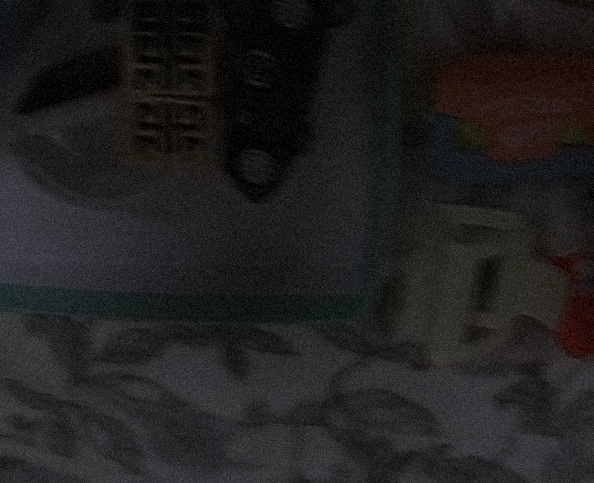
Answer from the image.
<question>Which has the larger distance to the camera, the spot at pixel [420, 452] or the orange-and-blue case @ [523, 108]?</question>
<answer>The spot at pixel [420, 452]</answer>
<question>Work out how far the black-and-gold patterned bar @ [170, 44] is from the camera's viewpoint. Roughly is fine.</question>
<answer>11 centimetres</answer>
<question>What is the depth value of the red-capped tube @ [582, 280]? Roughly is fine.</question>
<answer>19 centimetres</answer>
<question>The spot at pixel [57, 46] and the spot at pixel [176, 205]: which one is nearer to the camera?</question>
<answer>The spot at pixel [57, 46]</answer>
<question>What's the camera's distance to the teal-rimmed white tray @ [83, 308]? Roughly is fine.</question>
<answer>19 centimetres</answer>
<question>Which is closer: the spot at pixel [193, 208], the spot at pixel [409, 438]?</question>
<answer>The spot at pixel [193, 208]</answer>
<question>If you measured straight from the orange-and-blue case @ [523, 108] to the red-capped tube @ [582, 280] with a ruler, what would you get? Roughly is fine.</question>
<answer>7 centimetres</answer>
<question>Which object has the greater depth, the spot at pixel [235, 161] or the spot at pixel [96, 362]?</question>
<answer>The spot at pixel [96, 362]</answer>
